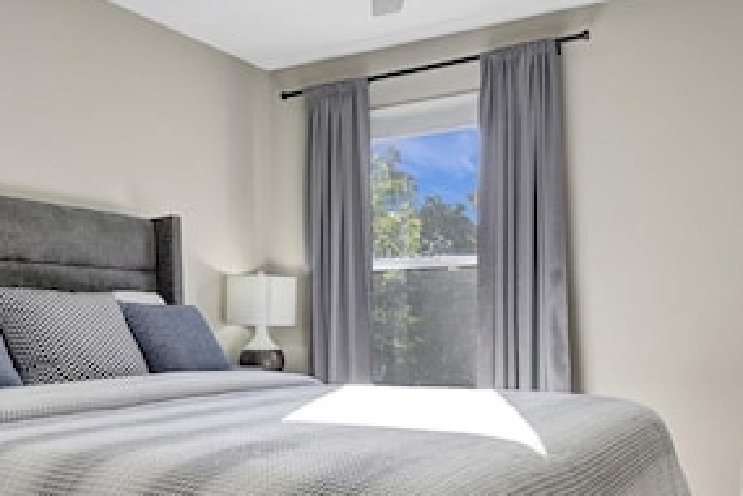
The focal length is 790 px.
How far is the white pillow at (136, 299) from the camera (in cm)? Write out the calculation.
Edges: (113, 296), (164, 299)
Real span ≈ 21.9 cm
Span in the image = sqrt((164 - 113)^2 + (299 - 296)^2) = 51 px
Distance from the camera = focal length * real span / span in the image = 790 * 21.9 / 51 = 339.2 cm
